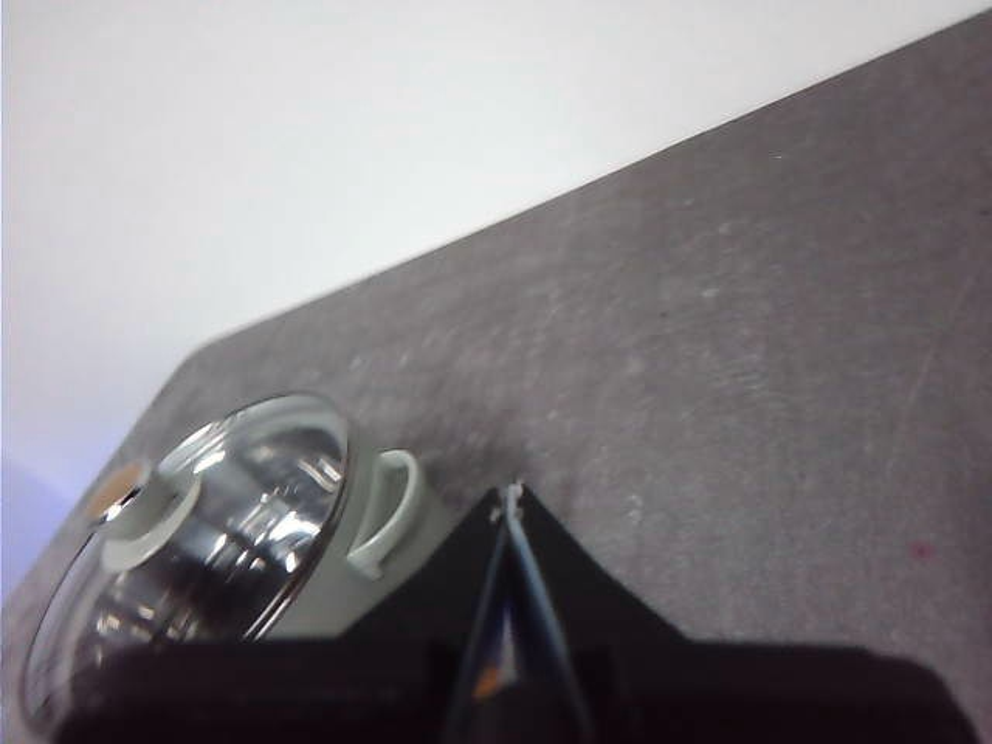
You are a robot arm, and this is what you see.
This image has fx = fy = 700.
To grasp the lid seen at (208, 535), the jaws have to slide left.
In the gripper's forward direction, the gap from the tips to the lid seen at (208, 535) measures 31.1 cm.
